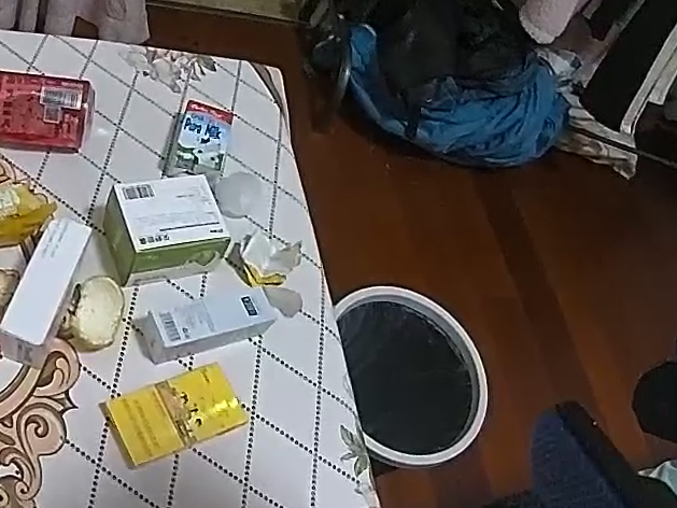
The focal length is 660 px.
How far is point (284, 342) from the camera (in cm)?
55.7
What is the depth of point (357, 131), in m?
1.46
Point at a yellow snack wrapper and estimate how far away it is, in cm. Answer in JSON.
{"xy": [187, 408], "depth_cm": 47.9}
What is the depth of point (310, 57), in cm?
154.5
